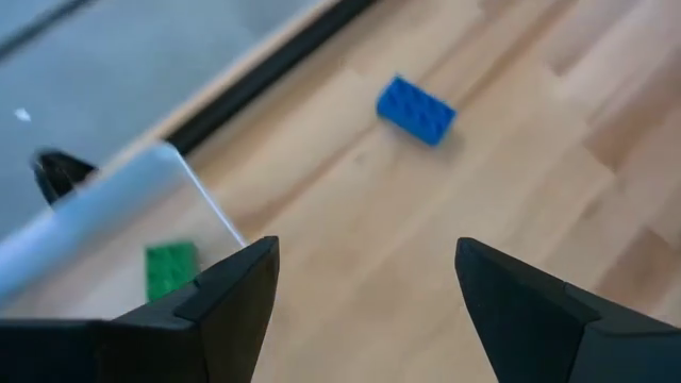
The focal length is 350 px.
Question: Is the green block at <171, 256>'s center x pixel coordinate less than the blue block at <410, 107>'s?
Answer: yes

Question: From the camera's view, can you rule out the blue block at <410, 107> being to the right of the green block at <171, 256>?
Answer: no

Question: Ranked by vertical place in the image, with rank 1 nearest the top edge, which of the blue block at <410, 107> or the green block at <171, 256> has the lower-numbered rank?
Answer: the blue block

